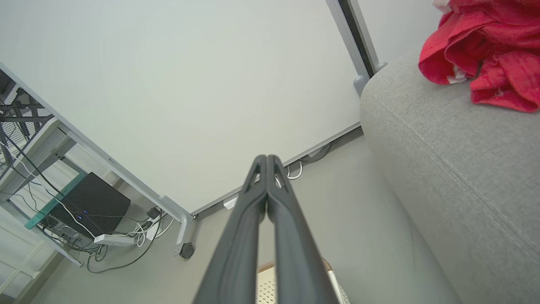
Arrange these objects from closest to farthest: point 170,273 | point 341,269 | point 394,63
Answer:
point 394,63
point 341,269
point 170,273

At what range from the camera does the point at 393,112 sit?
1.077 feet

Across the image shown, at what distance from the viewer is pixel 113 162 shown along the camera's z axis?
2.802ft

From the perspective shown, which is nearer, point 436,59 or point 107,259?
point 436,59

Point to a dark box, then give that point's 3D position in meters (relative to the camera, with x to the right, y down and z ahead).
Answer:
(92, 203), at (-1.511, 0.452, 1.730)

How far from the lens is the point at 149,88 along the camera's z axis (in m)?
0.69

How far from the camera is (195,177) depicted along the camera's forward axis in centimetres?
90.6

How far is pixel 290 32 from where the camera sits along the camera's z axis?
0.62 meters

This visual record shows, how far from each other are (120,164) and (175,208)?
314mm

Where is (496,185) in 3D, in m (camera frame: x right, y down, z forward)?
(0.204, 0.031, 0.171)

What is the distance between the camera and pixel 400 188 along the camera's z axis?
356mm

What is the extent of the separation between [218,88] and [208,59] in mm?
94

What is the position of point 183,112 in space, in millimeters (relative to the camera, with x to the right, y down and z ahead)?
(-306, -141, 743)

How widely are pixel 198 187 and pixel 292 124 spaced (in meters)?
0.51

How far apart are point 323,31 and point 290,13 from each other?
11.4 centimetres

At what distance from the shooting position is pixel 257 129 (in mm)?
789

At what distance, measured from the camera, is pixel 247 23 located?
60.0 centimetres

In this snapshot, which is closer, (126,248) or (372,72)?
(372,72)
